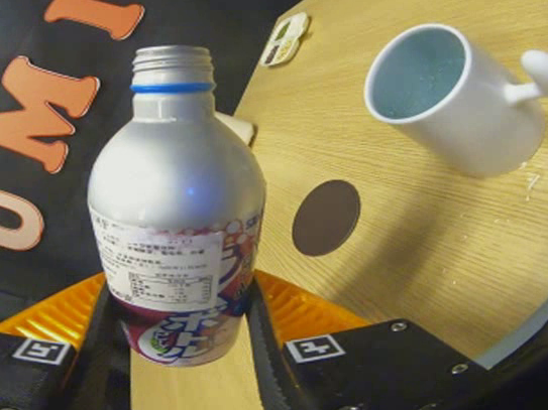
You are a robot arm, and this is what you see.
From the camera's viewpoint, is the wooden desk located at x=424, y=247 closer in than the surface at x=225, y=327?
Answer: No
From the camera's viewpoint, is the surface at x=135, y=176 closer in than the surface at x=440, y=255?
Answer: Yes
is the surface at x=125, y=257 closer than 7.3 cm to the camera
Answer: No
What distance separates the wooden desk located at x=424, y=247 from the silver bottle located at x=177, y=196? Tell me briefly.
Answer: Somewhere around 15.8 cm.
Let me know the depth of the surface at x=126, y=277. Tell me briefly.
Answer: About 9.9 cm from the camera.
